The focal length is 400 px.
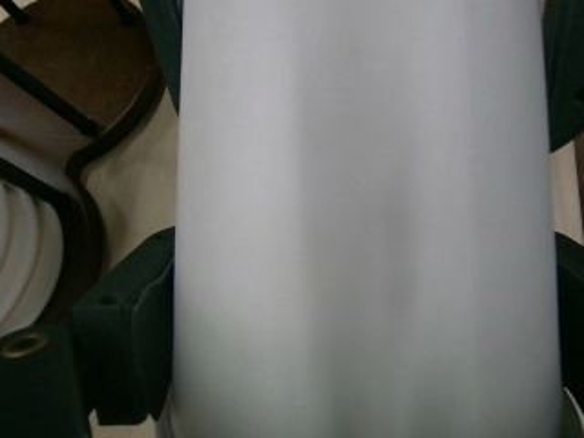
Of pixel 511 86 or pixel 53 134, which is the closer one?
pixel 511 86

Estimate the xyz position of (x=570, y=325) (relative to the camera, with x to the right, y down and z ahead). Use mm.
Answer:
(45, 17, 61)

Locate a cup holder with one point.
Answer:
(44,73)

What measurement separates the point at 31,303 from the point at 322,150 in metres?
0.155

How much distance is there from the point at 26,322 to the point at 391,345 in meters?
0.160

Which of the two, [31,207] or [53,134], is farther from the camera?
[53,134]

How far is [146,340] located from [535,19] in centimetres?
8.0

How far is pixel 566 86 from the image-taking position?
0.062 meters

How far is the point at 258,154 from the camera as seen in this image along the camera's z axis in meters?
0.053

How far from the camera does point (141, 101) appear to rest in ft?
0.646

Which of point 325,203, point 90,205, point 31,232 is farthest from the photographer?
point 90,205

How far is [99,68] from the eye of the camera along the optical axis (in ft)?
0.671

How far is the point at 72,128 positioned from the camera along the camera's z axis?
194mm

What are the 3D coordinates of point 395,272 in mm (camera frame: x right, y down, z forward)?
(13, 7, 48)

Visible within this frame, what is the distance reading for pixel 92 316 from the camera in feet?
0.198

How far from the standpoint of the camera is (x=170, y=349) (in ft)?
0.227

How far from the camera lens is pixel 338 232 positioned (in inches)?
1.94

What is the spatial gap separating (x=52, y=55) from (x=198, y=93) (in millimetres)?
200
